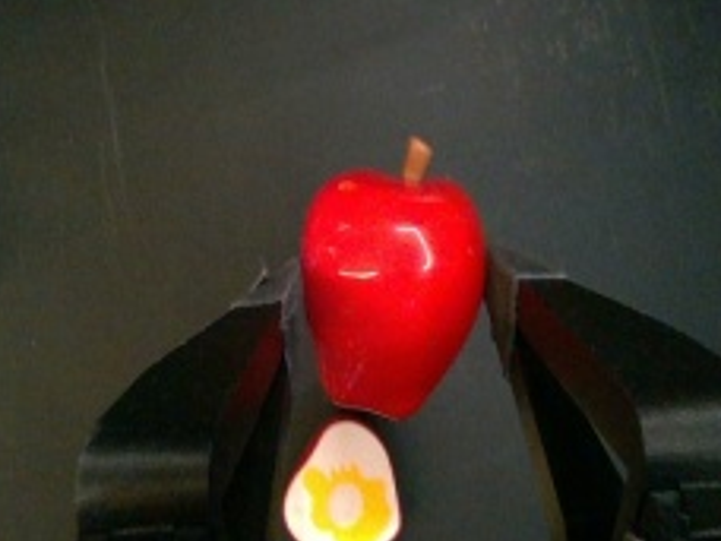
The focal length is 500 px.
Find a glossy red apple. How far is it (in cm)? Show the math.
Position in the image: (396, 289)
Endpoints: (301, 278), (485, 278)
Span in the image = 485 - 301 = 184 px
Actual span: about 4.8 cm
Depth = focal length * actual span / span in the image = 500 * 4.8 / 184 = 13.0 cm
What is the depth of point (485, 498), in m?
0.266
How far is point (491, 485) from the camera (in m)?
0.267
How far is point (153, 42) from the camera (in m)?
0.294
